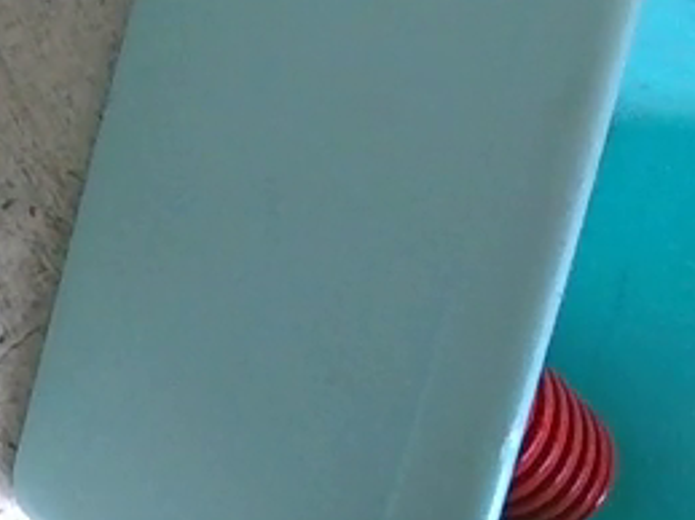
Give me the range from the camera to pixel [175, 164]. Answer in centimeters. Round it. 12cm
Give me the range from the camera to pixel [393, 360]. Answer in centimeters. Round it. 9cm
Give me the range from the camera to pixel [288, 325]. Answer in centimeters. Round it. 10cm
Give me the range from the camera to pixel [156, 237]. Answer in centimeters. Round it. 12cm
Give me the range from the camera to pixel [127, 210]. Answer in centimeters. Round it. 13cm
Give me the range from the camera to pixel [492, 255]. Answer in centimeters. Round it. 9cm
